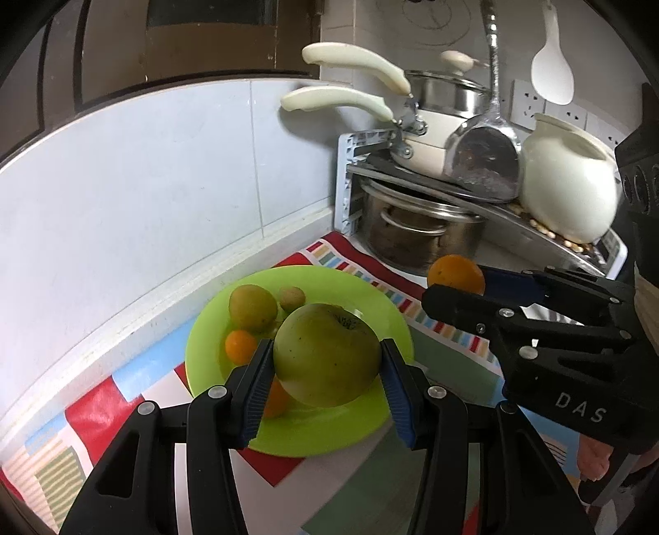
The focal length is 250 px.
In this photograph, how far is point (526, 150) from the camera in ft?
0.638

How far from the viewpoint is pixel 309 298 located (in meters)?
0.290

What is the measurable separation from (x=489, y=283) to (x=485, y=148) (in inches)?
7.29

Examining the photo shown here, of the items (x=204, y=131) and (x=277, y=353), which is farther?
(x=204, y=131)

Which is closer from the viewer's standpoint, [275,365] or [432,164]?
[275,365]

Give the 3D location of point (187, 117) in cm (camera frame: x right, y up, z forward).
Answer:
(-12.6, 14.6, 16.9)

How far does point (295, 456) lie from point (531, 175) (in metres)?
0.350

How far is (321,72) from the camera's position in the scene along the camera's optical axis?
319 mm

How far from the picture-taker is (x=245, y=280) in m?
0.291

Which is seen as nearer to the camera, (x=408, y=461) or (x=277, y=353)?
(x=277, y=353)

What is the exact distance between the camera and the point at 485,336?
0.093 meters

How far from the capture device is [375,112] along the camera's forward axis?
24.7 cm

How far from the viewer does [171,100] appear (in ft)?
0.483

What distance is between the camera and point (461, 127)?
216 mm

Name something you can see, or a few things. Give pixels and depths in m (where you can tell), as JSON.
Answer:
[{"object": "orange", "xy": [455, 274], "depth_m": 0.117}, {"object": "white pot", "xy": [572, 181]}, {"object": "small brownish fruit", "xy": [292, 298], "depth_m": 0.267}, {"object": "yellow-green fruit", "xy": [252, 308], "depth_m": 0.228}, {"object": "tiled wall", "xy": [164, 185], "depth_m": 0.186}, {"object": "ladle", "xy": [486, 156], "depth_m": 0.215}]

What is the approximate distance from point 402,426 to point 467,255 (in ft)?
1.057

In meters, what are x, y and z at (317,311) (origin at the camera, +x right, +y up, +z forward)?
(-0.004, -0.014, 0.106)

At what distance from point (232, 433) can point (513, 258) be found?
1.690 ft
